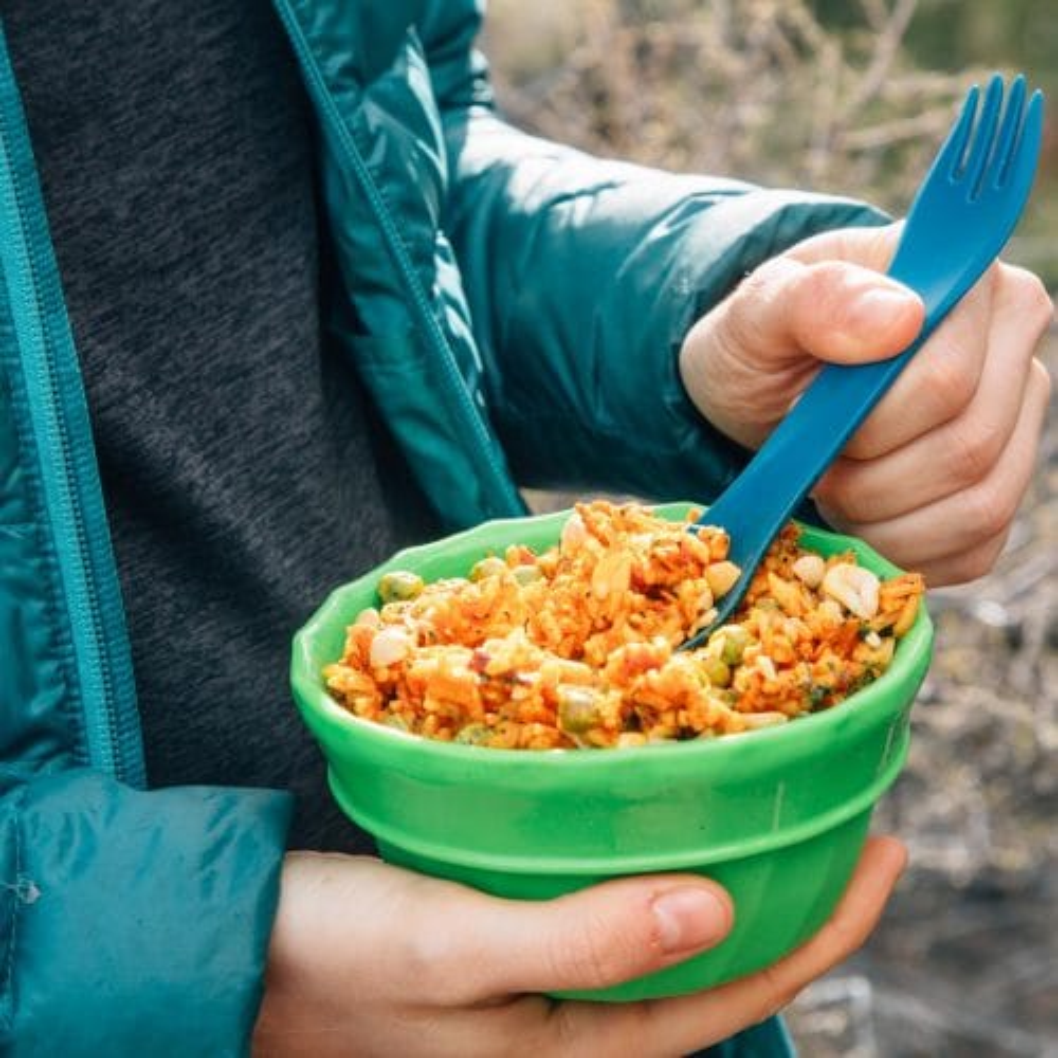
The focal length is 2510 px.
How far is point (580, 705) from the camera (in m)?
0.52
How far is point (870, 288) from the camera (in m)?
0.58
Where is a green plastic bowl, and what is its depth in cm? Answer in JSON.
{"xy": [623, 796], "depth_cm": 51.3}
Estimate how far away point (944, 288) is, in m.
0.59
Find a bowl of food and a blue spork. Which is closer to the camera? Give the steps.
Bowl of food: at (623, 718), depth ≈ 53.0 cm
Blue spork: at (921, 263), depth ≈ 59.5 cm
Depths: 53.0 < 59.5
Closer to the camera: bowl of food
